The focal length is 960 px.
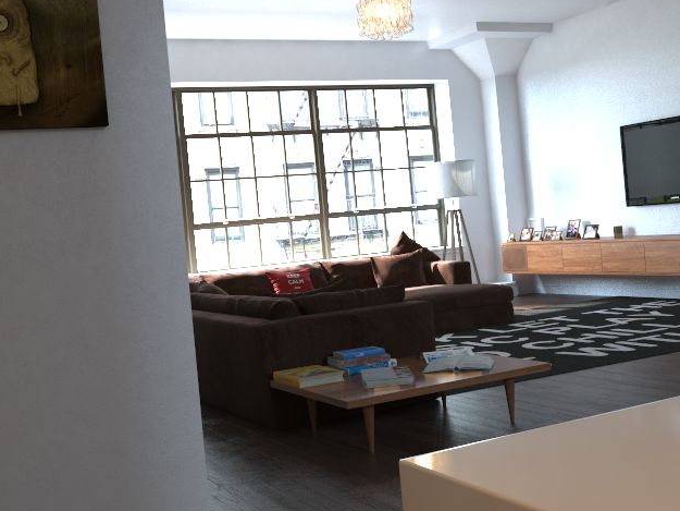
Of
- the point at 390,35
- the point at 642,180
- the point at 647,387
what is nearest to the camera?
the point at 647,387

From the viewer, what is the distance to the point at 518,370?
4520mm

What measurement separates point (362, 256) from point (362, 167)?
1.07 m

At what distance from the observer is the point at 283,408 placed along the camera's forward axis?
16.2 ft

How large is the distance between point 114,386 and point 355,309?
272 cm

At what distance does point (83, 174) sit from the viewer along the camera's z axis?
8.31ft

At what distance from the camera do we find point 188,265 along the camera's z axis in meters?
10.1

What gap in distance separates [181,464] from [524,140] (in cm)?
907

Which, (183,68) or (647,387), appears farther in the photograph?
(183,68)

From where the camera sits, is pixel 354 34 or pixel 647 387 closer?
pixel 647 387

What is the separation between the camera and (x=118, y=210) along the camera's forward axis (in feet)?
8.44

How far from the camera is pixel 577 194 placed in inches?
410

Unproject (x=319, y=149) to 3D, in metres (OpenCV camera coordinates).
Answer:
(-0.23, -1.17, 10.68)

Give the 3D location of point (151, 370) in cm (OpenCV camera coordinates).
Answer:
(-50, 31, 261)

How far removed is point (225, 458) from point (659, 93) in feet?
21.2

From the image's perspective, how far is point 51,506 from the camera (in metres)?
2.49

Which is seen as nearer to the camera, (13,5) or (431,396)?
(13,5)

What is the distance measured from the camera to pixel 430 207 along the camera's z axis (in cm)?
1137

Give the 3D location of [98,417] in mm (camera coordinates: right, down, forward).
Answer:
(-629, 422, 2544)

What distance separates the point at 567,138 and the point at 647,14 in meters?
1.70

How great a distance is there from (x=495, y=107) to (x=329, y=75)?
2043mm

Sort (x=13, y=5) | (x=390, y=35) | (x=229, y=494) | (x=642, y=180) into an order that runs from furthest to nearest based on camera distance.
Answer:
(x=642, y=180)
(x=390, y=35)
(x=229, y=494)
(x=13, y=5)

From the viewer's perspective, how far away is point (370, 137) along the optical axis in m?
11.0
